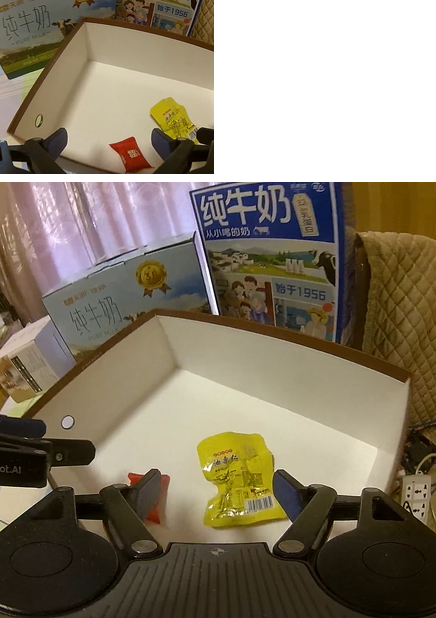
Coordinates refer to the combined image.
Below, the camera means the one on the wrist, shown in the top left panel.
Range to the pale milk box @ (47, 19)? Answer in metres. 0.288 m.
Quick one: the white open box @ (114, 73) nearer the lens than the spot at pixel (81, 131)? No.
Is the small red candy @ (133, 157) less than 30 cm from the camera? Yes.
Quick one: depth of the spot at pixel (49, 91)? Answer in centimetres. It's roughly 23.6 cm from the lens.
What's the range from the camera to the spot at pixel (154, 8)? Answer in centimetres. 35.8 cm from the camera.
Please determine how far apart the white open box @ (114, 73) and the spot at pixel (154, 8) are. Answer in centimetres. approx 18.5 cm
